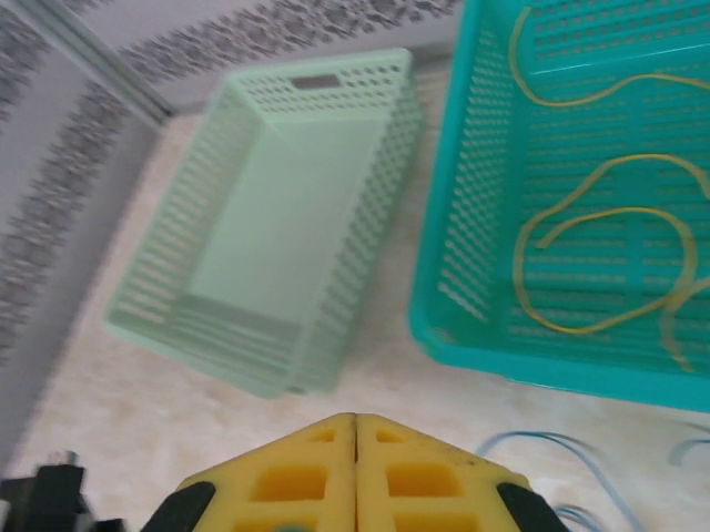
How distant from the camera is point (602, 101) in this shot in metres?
0.386

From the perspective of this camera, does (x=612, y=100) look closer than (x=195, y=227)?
Yes

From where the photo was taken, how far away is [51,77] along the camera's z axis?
0.616 metres

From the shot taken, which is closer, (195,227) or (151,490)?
(151,490)

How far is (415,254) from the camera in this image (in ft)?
1.351

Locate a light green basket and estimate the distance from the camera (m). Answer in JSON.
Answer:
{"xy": [223, 334], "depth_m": 0.472}

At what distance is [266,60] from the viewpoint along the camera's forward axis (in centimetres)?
59.8

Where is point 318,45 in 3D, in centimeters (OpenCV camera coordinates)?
(-4.6, -28.7, 55.5)

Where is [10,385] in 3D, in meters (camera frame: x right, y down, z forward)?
(-0.471, 0.157, 0.590)

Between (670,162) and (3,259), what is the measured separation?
76.0 cm

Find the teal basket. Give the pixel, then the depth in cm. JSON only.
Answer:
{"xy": [444, 321], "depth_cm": 28.5}

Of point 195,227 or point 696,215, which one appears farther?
point 195,227

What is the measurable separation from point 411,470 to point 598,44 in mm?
450

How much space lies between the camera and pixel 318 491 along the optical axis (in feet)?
0.232

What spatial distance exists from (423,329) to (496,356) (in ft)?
0.151

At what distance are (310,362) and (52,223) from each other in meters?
0.515

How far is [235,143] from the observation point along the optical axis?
0.554 m

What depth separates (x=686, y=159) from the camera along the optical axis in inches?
13.21

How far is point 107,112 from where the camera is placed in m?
0.687
